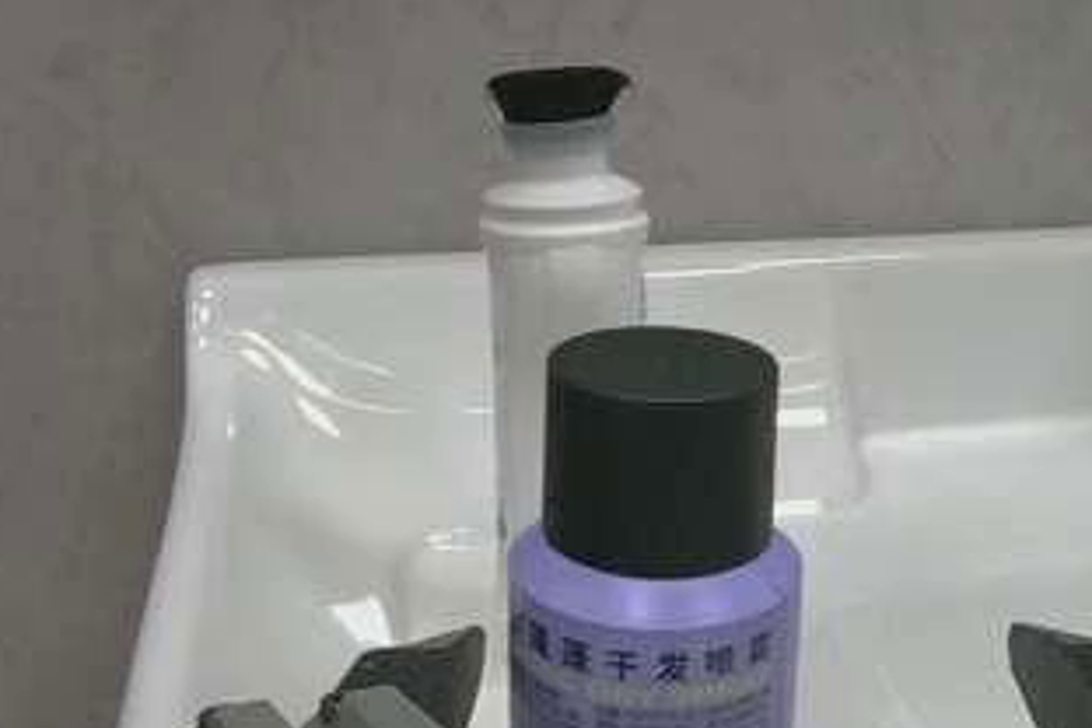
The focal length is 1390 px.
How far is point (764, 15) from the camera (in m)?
0.476
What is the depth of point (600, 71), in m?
0.319
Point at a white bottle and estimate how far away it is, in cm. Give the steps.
Position in the image: (561, 222)
Endpoints: (492, 308), (642, 299)
Span in the image = √((642 - 492)² + (308 - 299)²) = 150 px
True span ≈ 3.5 cm
Depth = focal length × true span / span in the image = 1390 × 3.5 / 150 = 32.4 cm
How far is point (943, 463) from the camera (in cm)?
48.6
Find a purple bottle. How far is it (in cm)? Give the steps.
Position in the image: (656, 582)
Endpoints: (512, 554), (796, 554)
Span in the image = 796 - 512 = 284 px
True span ≈ 4.2 cm
Depth = focal length × true span / span in the image = 1390 × 4.2 / 284 = 20.6 cm
